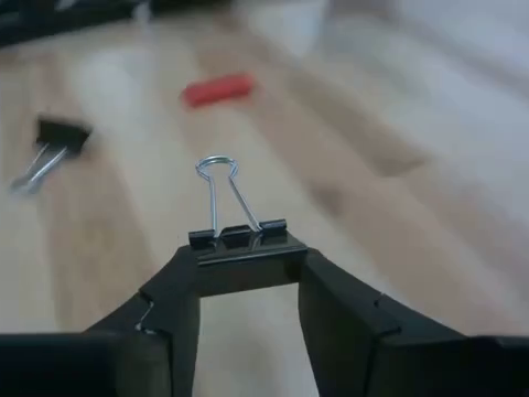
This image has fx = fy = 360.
I need to point straight at the black binder clip near column 237, row 236. How much left/right, how much up/down? It needs 0.3 cm left and 0.6 cm up.
